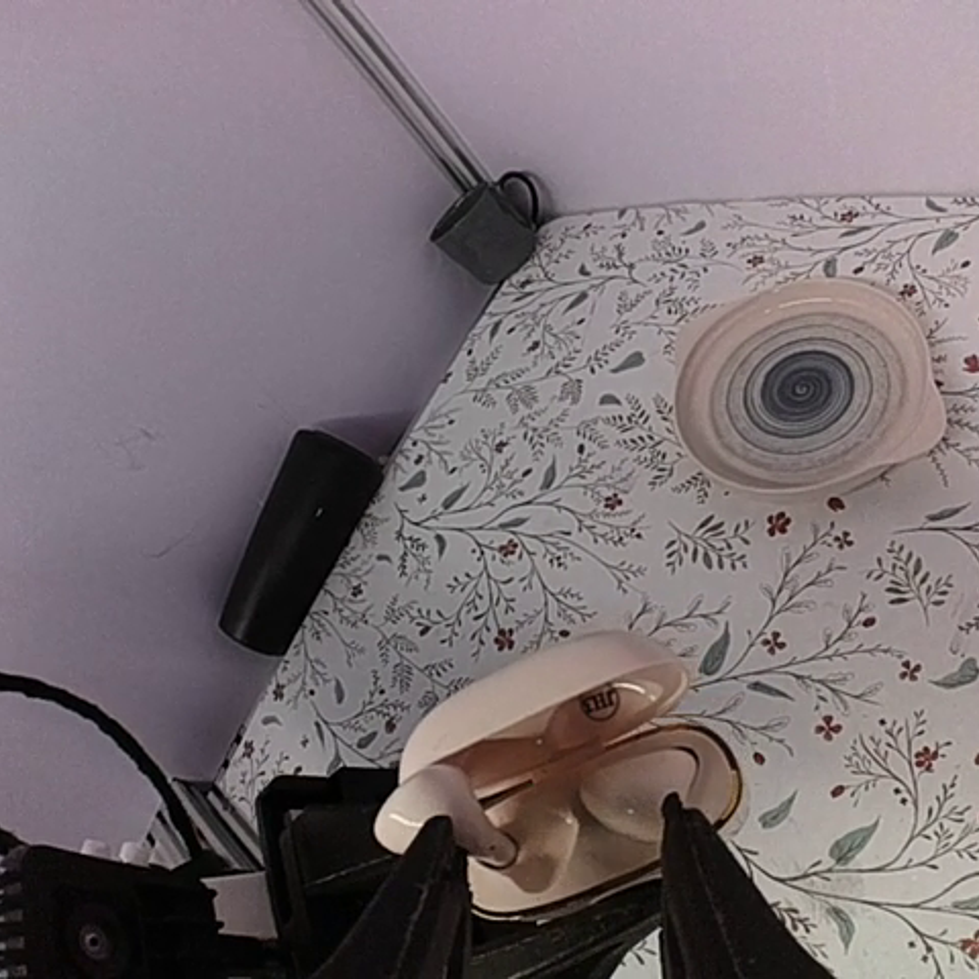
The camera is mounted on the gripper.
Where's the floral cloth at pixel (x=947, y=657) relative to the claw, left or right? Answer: I'm going with right.
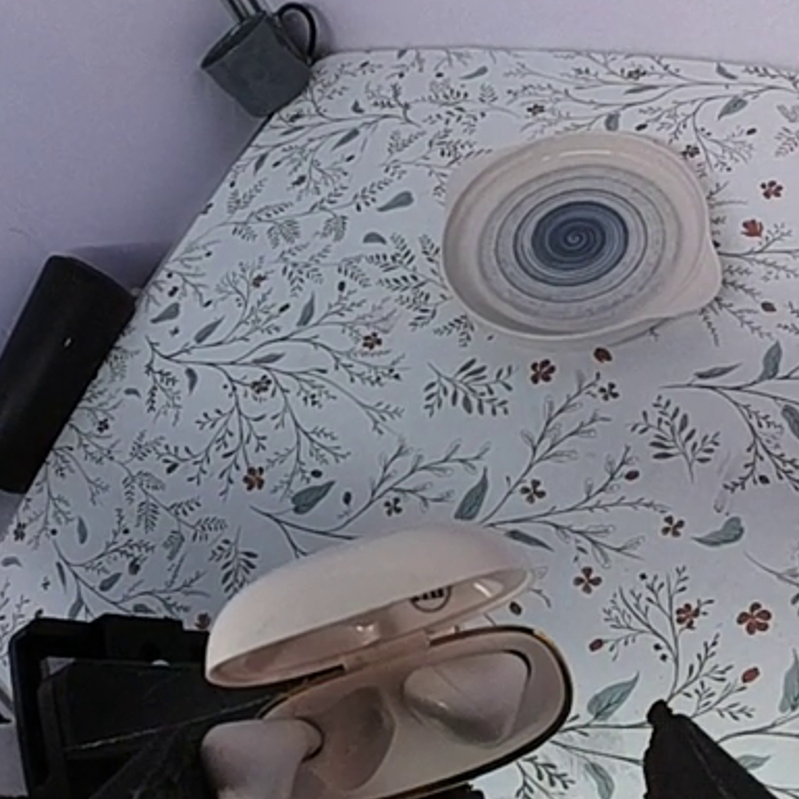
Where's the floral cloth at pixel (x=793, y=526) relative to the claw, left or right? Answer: I'm going with right.
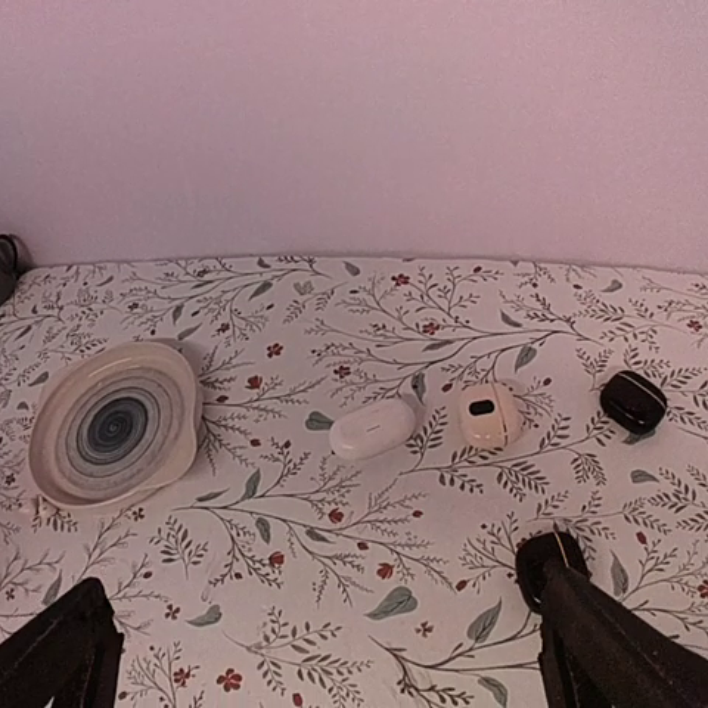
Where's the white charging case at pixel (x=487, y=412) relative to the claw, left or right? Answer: I'm going with right.
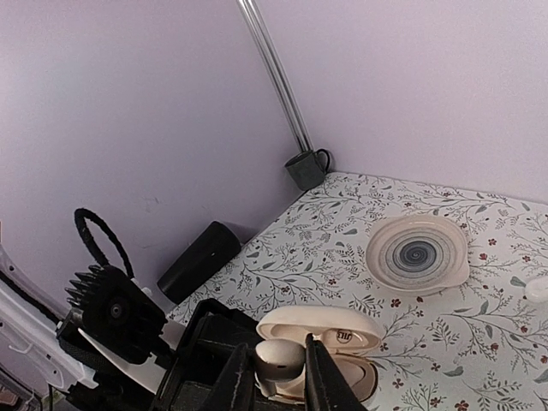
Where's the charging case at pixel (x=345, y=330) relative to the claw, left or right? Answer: I'm going with right.
